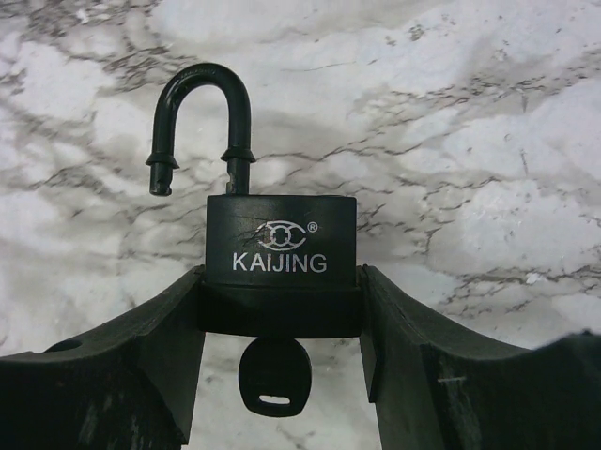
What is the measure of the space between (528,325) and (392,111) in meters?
0.127

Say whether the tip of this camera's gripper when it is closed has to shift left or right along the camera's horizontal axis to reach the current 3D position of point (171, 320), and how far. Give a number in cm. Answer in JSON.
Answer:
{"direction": "left", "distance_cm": 3.1}

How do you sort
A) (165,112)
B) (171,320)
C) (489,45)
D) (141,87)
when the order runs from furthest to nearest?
1. (141,87)
2. (489,45)
3. (165,112)
4. (171,320)

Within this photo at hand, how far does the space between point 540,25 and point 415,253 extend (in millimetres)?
124

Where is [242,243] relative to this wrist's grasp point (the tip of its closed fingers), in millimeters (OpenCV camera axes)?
(-14, -14, -27)

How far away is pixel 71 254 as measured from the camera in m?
0.216

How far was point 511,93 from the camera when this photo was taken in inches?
6.94

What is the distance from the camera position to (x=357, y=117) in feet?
0.616

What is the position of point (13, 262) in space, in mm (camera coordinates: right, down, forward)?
(-177, 21, 222)

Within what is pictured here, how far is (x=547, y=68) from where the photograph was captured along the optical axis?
0.173 meters

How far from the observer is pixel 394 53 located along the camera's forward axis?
0.602ft

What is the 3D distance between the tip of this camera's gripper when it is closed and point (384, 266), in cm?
6.2

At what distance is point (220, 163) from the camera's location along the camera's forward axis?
0.199m

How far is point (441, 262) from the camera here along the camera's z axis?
185 mm

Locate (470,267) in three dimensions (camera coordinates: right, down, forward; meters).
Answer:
(0.083, 0.020, 0.183)

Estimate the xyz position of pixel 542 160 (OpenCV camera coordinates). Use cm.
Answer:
(11.5, -3.2, 17.6)

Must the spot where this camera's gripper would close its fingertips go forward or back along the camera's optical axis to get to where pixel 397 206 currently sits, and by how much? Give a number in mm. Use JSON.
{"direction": "forward", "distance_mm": 38}

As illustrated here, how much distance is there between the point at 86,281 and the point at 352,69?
0.192 m

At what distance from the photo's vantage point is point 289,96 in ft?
0.630

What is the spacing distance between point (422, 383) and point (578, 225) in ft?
0.490

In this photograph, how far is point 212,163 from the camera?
0.657ft

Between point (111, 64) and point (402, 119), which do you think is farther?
point (111, 64)

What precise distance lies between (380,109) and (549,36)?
0.085 meters

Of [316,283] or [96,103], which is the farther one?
[96,103]

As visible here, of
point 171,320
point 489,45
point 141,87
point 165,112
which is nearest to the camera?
point 171,320

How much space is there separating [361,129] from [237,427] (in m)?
0.177
